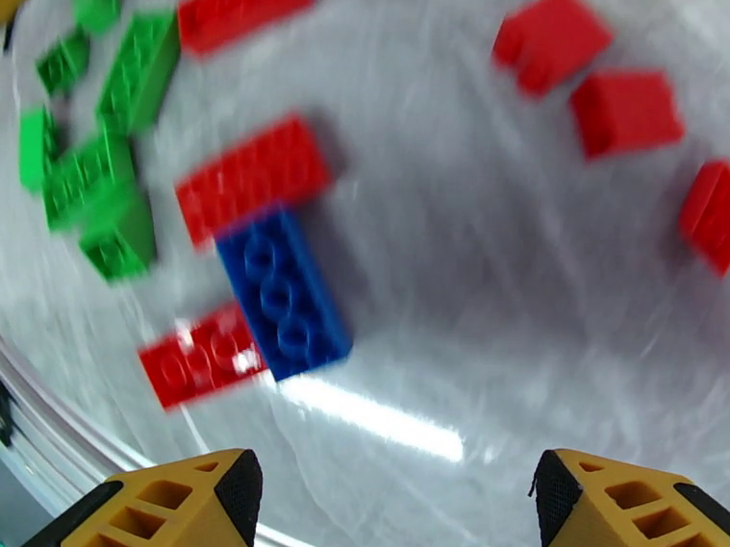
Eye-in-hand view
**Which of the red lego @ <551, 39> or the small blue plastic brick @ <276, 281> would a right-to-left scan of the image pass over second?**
the small blue plastic brick

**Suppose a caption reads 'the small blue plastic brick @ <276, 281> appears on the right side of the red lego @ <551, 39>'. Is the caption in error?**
yes

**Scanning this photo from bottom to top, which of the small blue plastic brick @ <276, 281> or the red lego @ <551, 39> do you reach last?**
the red lego

